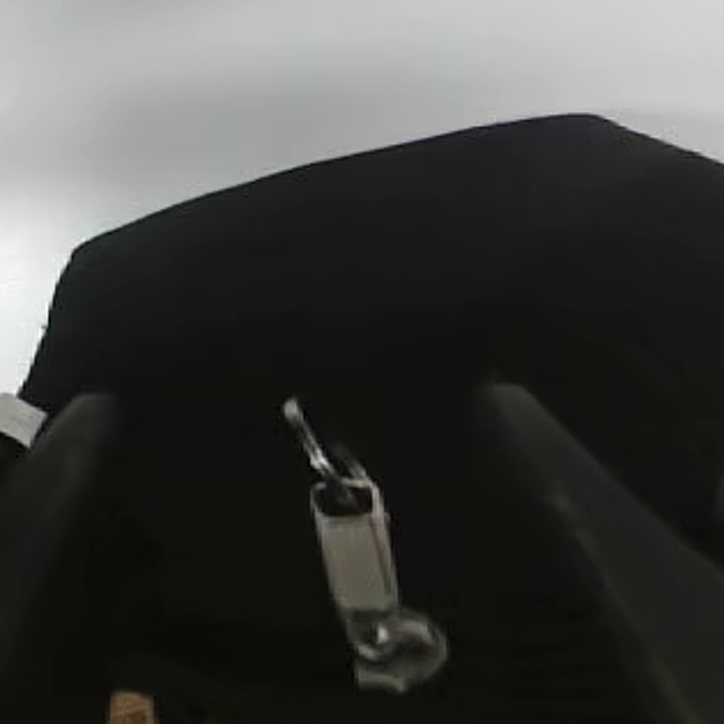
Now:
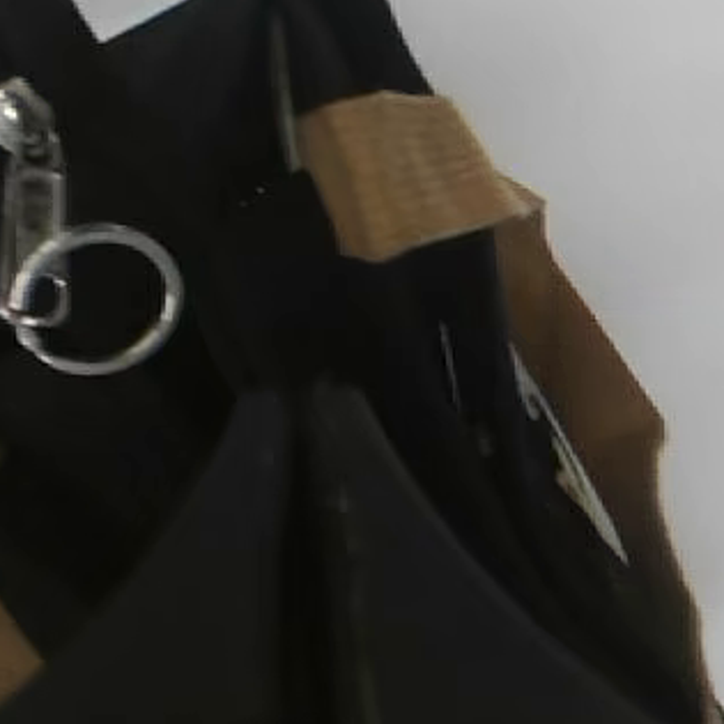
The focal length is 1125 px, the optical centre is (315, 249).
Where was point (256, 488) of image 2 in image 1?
on the gripper
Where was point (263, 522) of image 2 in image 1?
on the gripper
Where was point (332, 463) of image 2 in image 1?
on the gripper
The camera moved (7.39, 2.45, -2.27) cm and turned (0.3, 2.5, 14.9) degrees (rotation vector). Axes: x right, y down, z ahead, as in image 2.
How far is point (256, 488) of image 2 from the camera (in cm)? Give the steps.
Match in image 1: it moves with the camera, so can't triangulate
Estimated depth ≈ 9.5 cm
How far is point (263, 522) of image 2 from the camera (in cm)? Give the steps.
Match in image 1: it moves with the camera, so can't triangulate
Estimated depth ≈ 9.0 cm
